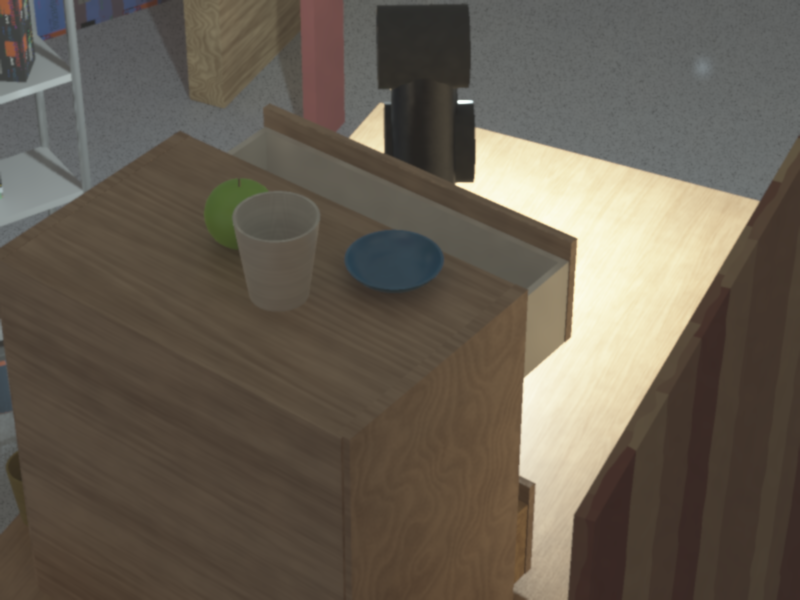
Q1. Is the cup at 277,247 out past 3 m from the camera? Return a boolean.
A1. false

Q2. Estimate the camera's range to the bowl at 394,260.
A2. 2.33 m

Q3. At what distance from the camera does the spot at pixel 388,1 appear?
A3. 5.29 m

